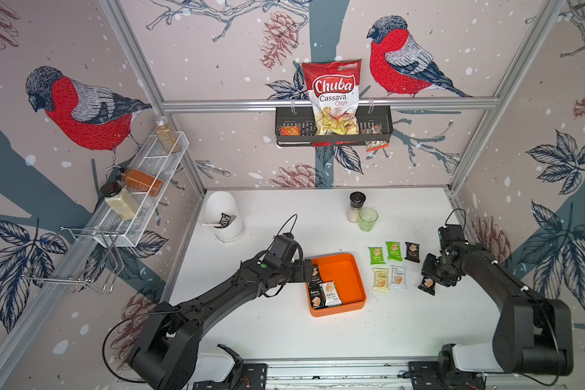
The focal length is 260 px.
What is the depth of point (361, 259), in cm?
99.8
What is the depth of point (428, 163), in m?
1.201
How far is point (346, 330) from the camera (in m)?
0.848
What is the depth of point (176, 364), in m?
0.410
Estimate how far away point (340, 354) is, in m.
0.821
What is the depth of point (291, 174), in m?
1.225
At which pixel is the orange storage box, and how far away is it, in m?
(334, 284), 0.902 m
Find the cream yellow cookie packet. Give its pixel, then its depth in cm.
(381, 283), 91.4 cm
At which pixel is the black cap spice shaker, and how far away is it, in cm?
(356, 198), 103.1 cm
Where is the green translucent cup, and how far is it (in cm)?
(367, 216), 107.2 cm
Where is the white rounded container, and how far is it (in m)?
(220, 207), 1.028 m
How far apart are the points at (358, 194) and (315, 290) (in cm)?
40.5
